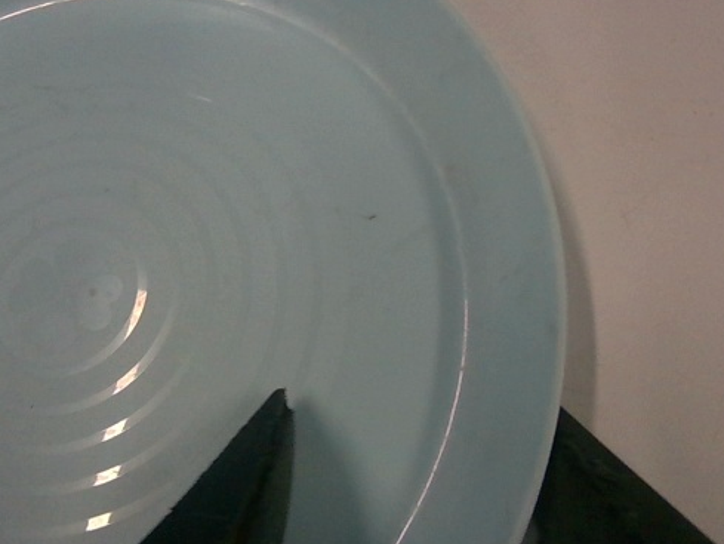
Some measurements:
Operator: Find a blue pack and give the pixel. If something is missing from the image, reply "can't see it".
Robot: can't see it
Operator: distance from camera to the tray at 165,203? If something is missing from the image, reply "can't see it".
Robot: Approximately 11.9 cm.
